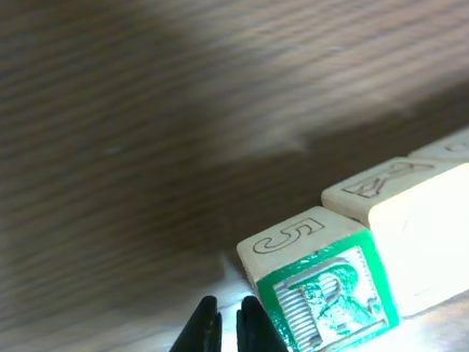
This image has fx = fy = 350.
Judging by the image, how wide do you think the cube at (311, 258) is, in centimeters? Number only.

2.8

